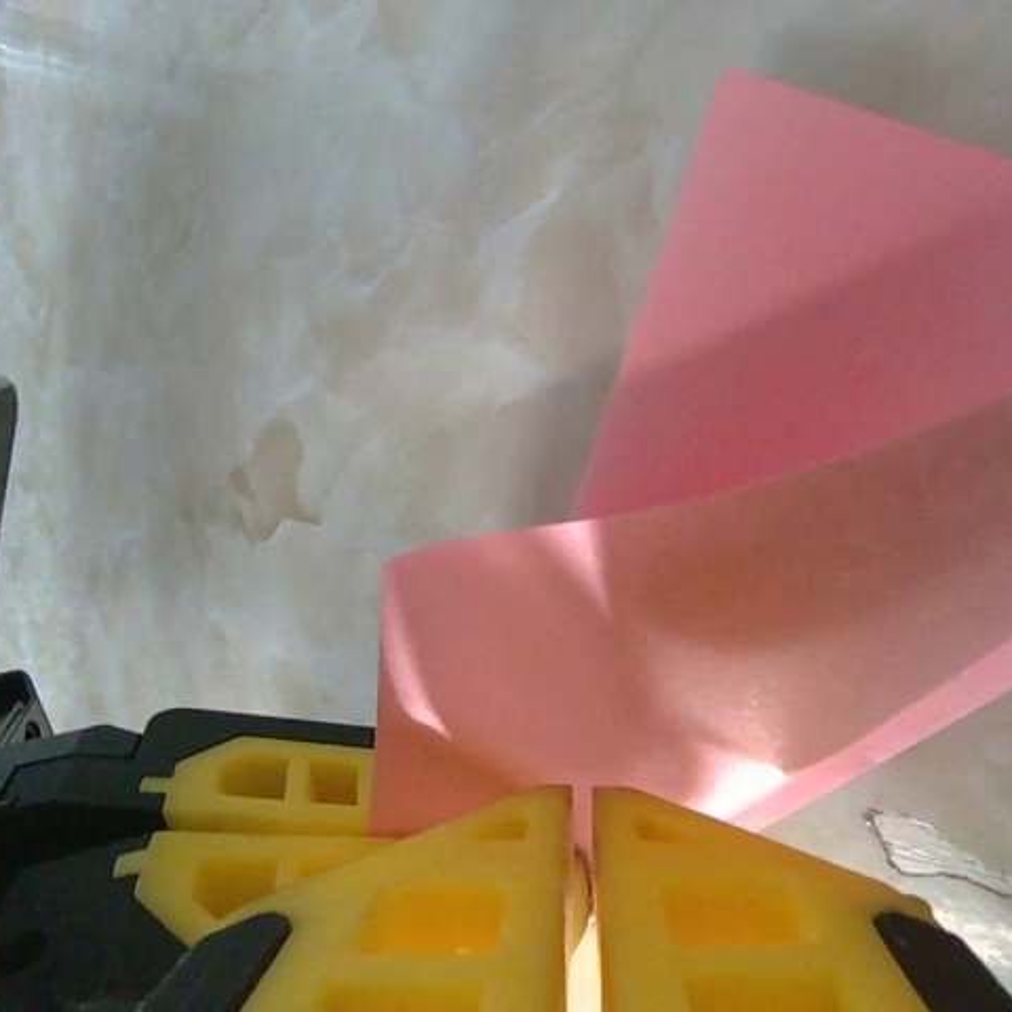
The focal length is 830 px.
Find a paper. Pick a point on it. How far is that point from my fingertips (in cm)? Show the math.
Where the fingertips would meet: at (585, 828), depth ≈ 9.3 cm
Paper: at (928, 426), depth ≈ 8.7 cm
Forward = object depth − fingertip depth = 8.7 − 9.3 = -0.6 cm
Right of the fingertips ≈ 3.6 cm
Down from the fingertips ≈ -4.5 cm
Total distance = √(forward² + right² + down²) = √((-0.6)² + 3.6² + (-4.5)²) = 5.8 cm
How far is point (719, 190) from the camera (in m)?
0.10
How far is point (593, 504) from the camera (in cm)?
12.5
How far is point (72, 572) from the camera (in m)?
0.32
